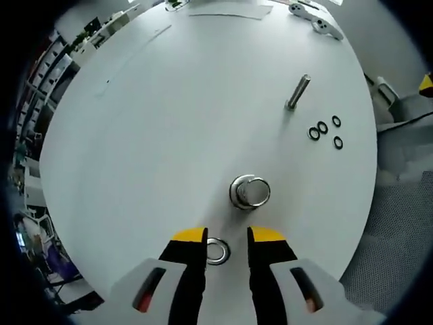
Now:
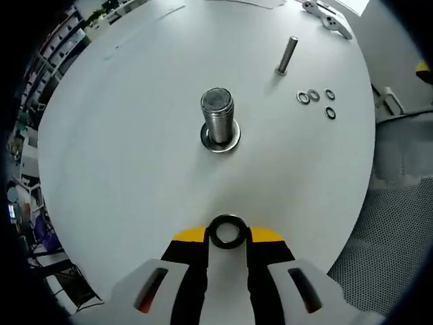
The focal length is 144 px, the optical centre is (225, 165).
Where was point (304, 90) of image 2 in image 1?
[314, 124]
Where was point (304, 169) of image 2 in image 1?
[317, 204]
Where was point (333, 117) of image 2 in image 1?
[341, 146]
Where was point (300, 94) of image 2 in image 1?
[311, 130]
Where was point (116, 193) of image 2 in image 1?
[150, 246]
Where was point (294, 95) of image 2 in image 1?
[305, 131]
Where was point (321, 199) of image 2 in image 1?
[331, 224]
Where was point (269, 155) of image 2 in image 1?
[288, 199]
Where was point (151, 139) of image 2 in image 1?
[177, 197]
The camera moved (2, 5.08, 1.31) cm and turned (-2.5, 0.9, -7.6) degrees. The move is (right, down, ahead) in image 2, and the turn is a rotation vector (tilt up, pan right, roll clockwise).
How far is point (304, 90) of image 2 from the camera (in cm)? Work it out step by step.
Same point in image 1: (314, 124)
Lens distortion: too large to triangulate
Estimated depth: about 14.9 cm
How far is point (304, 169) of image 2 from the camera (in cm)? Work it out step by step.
Same point in image 1: (317, 204)
Lens distortion: too large to triangulate
Estimated depth: about 13.4 cm
